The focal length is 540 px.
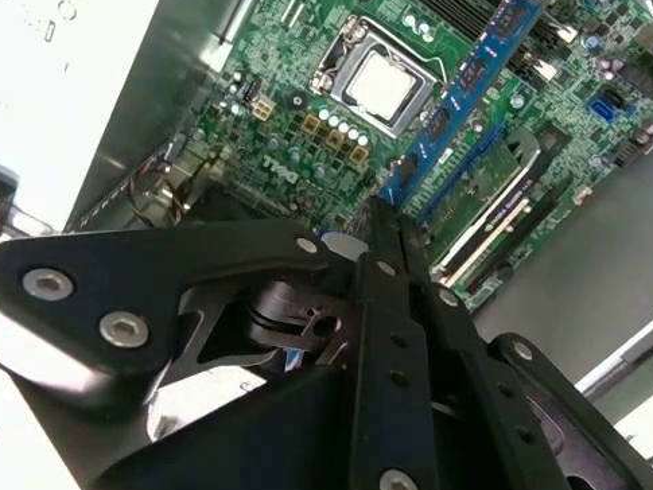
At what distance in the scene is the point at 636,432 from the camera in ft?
1.536

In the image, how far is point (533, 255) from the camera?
37.2 cm

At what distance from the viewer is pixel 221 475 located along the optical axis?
6.4 centimetres

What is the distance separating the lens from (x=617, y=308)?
253mm

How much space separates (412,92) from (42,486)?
30.0cm

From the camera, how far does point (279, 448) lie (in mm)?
72

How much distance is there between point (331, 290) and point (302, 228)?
1.6cm

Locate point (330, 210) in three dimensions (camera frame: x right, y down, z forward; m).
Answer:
(0.003, -0.024, 0.376)

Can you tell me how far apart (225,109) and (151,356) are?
29.7 centimetres

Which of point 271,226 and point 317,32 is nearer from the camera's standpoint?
point 271,226

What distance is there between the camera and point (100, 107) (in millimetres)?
209

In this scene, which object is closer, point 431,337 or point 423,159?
point 431,337

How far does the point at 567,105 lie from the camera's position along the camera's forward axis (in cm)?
32.6

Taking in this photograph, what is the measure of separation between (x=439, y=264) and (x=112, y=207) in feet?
0.606

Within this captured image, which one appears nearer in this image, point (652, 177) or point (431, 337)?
point (431, 337)

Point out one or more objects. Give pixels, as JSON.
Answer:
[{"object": "ram", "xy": [471, 74]}]

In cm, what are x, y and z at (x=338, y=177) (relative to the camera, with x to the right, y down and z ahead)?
(0.8, -4.6, 36.4)

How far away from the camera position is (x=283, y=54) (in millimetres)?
330
